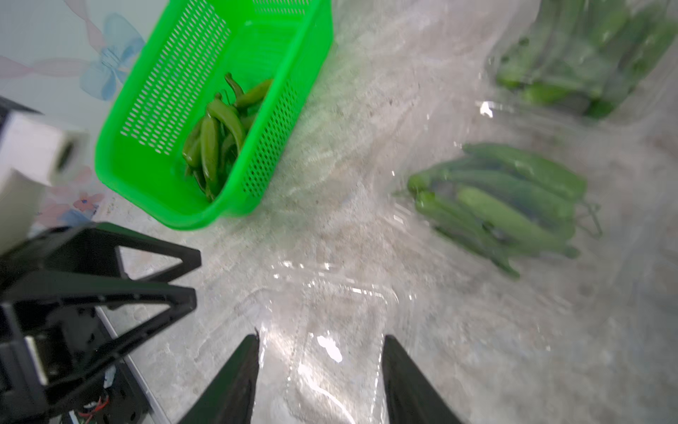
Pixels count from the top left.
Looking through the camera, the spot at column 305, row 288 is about 28.9 centimeters away.
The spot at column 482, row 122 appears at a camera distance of 27.2 centimeters.
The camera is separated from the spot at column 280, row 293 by 29.8 centimeters.
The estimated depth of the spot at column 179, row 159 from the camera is 40.6 centimeters.
